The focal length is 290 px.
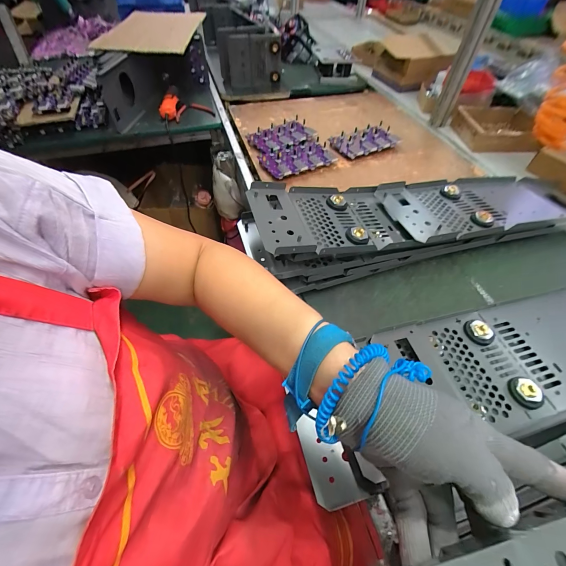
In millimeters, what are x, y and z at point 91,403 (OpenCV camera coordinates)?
(-133, 84, 198)

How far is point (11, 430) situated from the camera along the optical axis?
16.0cm

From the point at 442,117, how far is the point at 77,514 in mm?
1148

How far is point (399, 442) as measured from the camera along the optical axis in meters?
0.14

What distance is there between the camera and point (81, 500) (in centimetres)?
18.2

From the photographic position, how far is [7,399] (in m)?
0.16

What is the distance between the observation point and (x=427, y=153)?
78.3 centimetres

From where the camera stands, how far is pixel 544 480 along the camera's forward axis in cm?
17.0

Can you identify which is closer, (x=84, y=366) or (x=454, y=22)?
(x=84, y=366)

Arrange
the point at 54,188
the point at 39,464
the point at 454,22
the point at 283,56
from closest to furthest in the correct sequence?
the point at 39,464
the point at 54,188
the point at 283,56
the point at 454,22

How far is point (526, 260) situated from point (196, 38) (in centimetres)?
117.2

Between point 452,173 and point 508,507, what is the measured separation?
80.6 cm

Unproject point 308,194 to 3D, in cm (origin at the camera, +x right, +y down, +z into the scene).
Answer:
(4.6, -16.0, 51.4)

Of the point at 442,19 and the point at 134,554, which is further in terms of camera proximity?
the point at 442,19

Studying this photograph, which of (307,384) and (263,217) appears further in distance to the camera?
(263,217)

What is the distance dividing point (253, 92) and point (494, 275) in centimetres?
93.1

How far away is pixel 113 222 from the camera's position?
0.23m

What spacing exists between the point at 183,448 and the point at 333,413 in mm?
168

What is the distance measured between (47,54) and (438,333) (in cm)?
186.9

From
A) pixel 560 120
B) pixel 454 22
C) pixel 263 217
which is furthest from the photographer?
pixel 454 22

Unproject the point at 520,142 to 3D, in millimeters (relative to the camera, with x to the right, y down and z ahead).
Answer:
(626, -371, 752)

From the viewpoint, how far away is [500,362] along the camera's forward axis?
379 mm

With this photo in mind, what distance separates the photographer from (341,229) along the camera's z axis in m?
0.47
